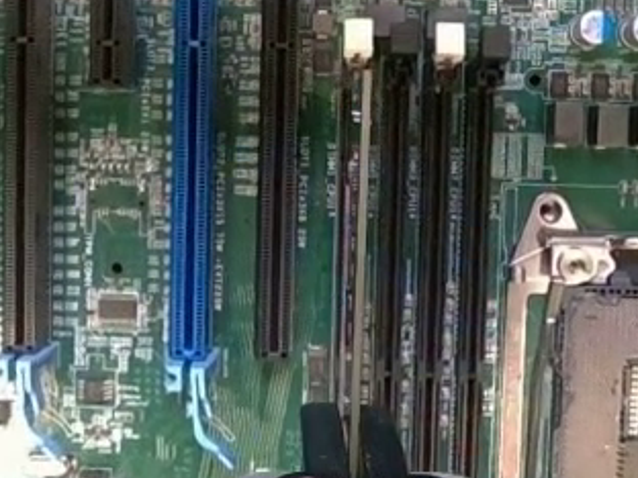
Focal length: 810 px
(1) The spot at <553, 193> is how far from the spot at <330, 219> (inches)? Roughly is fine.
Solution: I'd say 2 inches.
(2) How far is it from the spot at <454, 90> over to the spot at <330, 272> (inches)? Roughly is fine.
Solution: My estimate is 2 inches.
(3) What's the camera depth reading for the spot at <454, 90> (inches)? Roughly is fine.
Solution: Estimated at 8 inches.
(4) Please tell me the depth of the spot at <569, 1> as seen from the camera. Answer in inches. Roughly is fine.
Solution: About 8 inches.
